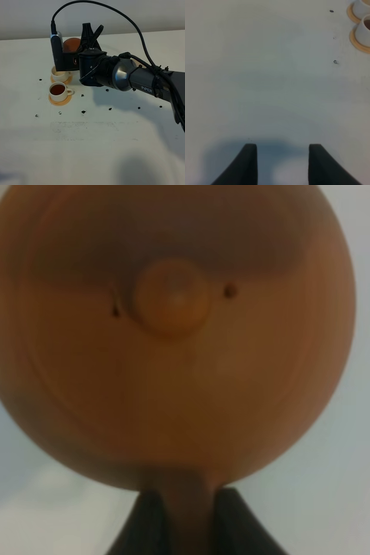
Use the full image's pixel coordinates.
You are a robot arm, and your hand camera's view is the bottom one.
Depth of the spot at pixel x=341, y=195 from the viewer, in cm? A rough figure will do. 28 cm
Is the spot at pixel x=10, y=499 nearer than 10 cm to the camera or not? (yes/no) no
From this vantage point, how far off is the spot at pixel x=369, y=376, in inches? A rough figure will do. 12 in
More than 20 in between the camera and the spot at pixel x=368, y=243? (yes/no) no
